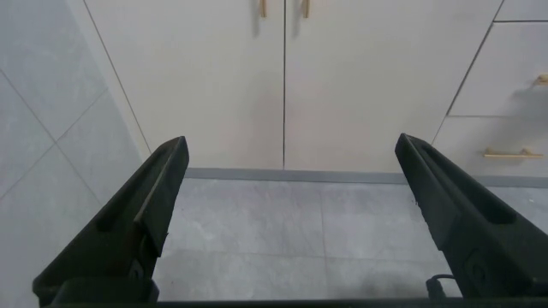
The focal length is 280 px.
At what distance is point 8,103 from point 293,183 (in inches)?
29.84

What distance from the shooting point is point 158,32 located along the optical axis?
1.952ft

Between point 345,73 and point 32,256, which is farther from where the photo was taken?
point 345,73

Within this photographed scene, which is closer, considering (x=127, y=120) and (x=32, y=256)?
(x=32, y=256)

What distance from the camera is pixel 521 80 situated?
2.116ft

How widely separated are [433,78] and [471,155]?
335 millimetres

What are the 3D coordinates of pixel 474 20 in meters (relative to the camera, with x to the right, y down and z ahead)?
(0.405, -0.272, 0.555)

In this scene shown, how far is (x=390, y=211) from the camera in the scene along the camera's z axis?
90.9cm

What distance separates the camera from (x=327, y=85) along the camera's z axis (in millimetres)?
671

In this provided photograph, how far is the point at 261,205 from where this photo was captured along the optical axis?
93.2 cm

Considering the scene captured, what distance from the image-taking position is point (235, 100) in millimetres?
714

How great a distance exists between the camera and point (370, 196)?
0.951 m

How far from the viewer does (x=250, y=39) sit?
60.2 cm

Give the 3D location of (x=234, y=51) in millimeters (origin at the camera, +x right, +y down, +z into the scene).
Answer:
(-89, -233, 622)

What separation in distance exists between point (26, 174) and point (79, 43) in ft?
0.970

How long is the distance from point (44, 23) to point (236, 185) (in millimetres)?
657

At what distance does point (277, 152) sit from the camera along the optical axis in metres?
0.842

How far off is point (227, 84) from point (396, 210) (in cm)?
66.8

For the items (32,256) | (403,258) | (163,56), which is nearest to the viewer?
(32,256)

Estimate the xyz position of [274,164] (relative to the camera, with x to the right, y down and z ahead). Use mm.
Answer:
(2, 27, 880)

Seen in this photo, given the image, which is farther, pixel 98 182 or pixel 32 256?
pixel 98 182

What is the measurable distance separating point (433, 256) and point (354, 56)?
624 mm

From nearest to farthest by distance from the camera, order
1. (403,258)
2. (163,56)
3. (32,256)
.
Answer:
(32,256) < (163,56) < (403,258)
